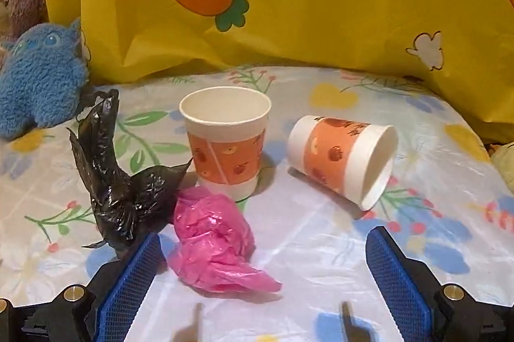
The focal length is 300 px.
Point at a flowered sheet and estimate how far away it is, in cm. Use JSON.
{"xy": [311, 227], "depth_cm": 22.4}
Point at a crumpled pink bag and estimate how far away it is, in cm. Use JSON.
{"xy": [216, 241], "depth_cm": 16.4}
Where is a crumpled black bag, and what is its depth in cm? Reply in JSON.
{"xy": [120, 189], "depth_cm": 18.9}
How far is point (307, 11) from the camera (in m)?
0.36
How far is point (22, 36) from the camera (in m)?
0.35
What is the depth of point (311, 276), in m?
0.19
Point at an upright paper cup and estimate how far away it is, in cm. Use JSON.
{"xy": [225, 141], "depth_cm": 20.6}
